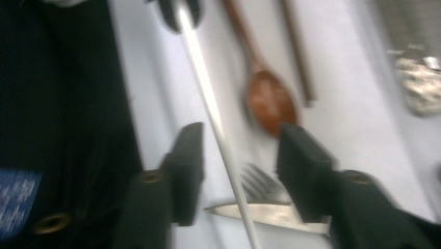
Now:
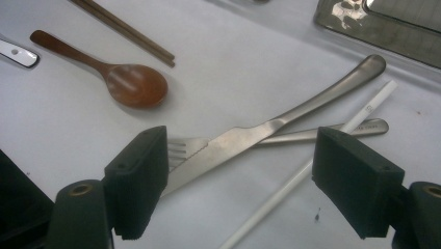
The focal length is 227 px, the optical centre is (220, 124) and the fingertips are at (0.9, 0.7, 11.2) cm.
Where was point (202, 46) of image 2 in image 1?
[343, 109]
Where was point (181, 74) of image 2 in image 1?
[310, 120]
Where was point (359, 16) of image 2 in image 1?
out of view
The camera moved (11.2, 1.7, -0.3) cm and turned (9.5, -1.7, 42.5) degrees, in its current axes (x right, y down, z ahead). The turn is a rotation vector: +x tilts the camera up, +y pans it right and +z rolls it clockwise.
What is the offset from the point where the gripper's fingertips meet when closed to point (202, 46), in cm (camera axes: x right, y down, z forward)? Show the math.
Match in image 1: (343, 109)
Lens distortion: small
Without the rotation = (343, 109) rotated by (-9.5, 1.7, -42.5) degrees = (319, 63)
Parallax in x = 319 − 202 = 117 px
Pixels from centre = 319 − 220 = 99 px
Depth = (focal length × move right − pixels from centre × move ahead) ÷ parallax = (227 × 11.2 − 99 × (-0.3)) ÷ 117 = (2542.4 − (-29.7)) ÷ 117 = 2572.1 ÷ 117 = 22.0 cm
Right of the camera = (x − centre x) × depth ÷ focal length = (202 − 220) × 22.0 ÷ 227 = -1.7 cm
Down from the camera = (y − centre y) × depth ÷ focal length = (46 − 124) × 22.0 ÷ 227 = -7.6 cm
Offset = (right, down, depth) − fingertips = (-1.7, -7.6, 22.0) − (0.9, 0.7, 11.2) = (-2.6, -8.3, 10.8) cm
Would the fingertips close on that exact spot? no
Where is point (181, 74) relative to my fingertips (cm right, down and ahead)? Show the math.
Match in image 1: (310, 120)
Lens distortion: small
Without the rotation = (310, 120) rotated by (-9.5, 1.7, -42.5) degrees = (303, 92)
Parallax in x = 303 − 181 = 122 px
Pixels from centre = 303 − 220 = 83 px
Depth = (focal length × move right − pixels from centre × move ahead) ÷ parallax = (227 × 11.2 − 83 × (-0.3)) ÷ 122 = (2542.4 − (-24.9)) ÷ 122 = 2567.3 ÷ 122 = 21.0 cm
Right of the camera = (x − centre x) × depth ÷ focal length = (181 − 220) × 21.0 ÷ 227 = -3.6 cm
Down from the camera = (y − centre y) × depth ÷ focal length = (74 − 124) × 21.0 ÷ 227 = -4.6 cm
Offset = (right, down, depth) − fingertips = (-3.6, -4.6, 21.0) − (0.9, 0.7, 11.2) = (-4.5, -5.3, 9.8) cm
Would the fingertips close on that exact spot? no
